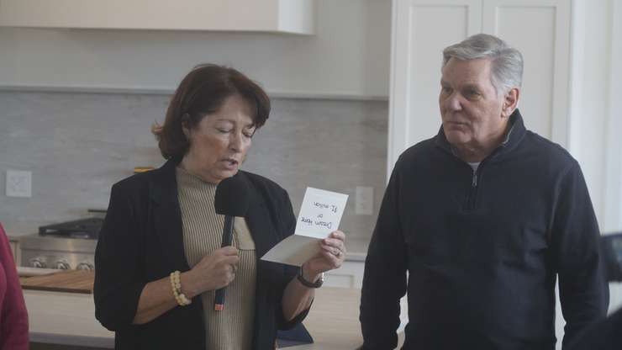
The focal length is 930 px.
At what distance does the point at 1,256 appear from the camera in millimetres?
2201

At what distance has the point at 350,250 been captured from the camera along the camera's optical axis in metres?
4.39

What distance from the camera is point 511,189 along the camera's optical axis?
2.27 m

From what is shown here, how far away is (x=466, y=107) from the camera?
227 cm

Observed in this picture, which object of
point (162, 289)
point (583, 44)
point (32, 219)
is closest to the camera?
point (162, 289)

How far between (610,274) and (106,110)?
4137mm

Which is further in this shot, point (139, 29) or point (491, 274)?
point (139, 29)

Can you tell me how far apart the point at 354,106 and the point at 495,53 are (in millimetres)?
2434

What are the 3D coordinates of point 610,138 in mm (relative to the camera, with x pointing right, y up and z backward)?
(1351, 165, -4191)

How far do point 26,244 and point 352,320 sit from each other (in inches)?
90.4

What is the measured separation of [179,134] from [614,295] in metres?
2.57

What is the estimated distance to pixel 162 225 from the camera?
2170 mm

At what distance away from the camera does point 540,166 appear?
7.48 ft

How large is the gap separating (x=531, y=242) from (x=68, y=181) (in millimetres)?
3343

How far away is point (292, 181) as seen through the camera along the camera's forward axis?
15.8ft

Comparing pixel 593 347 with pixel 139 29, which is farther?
pixel 139 29

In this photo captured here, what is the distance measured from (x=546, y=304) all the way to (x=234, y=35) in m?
2.88

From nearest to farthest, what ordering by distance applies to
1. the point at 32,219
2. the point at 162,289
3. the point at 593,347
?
the point at 593,347, the point at 162,289, the point at 32,219

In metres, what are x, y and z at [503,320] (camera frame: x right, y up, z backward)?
(0.46, -0.35, -2.22)

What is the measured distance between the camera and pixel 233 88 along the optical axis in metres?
2.20

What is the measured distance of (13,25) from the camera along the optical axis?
455 centimetres

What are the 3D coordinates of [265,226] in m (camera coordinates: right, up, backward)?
(-0.11, -0.13, -2.29)

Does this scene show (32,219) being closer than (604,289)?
No
